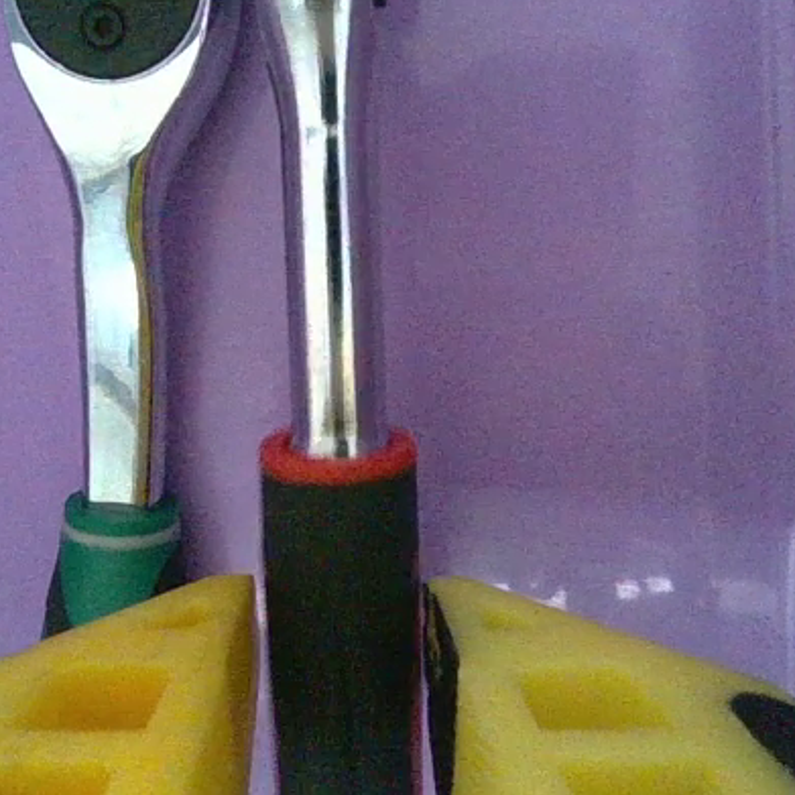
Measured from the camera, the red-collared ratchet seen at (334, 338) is eight centimetres away.
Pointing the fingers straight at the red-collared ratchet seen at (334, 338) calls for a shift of zero centimetres left and four centimetres up.
